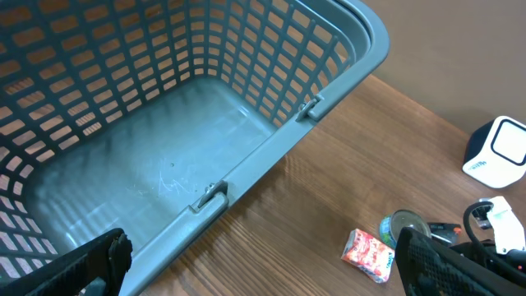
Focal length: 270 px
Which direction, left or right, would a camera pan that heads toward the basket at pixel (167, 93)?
Left.
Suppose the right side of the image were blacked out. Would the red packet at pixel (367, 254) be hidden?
Yes.
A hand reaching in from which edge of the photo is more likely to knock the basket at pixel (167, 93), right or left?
Left.
